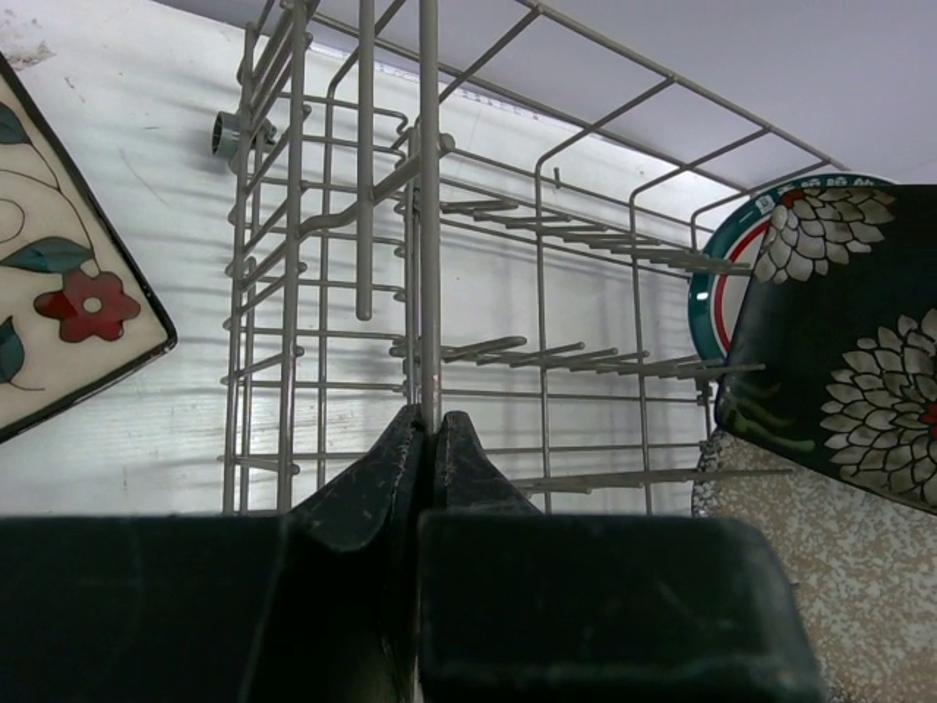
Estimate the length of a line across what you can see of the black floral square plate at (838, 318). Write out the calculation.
Actual size ≈ 19.9 cm
Opposite edges: (826, 189), (826, 475)
Apparent size = 475 − 189 = 286 px
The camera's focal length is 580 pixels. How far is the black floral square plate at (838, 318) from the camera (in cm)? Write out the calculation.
Distance = focal length × actual size ÷ apparent size = 580 × 19.9 ÷ 286 = 40.4 cm
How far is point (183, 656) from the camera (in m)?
0.03
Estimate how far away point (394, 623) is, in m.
0.08
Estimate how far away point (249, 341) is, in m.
0.31
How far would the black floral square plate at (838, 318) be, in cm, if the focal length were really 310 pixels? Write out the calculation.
Distance = focal length × actual size ÷ apparent size = 310 × 19.9 ÷ 286 = 21.6 cm
